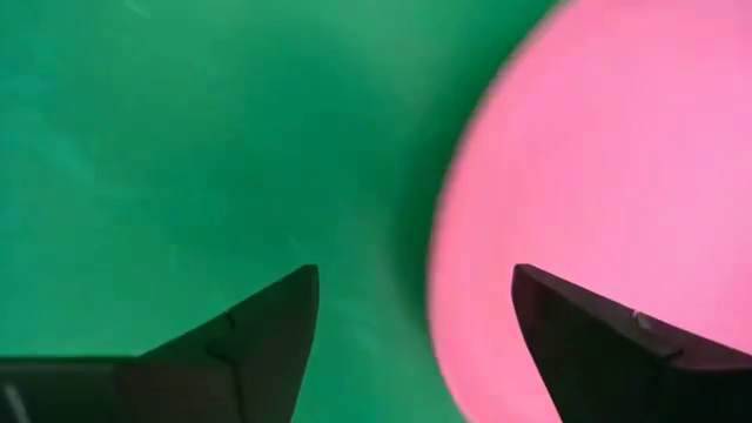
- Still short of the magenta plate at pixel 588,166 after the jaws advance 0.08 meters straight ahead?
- nope
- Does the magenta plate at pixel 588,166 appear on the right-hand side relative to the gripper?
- yep
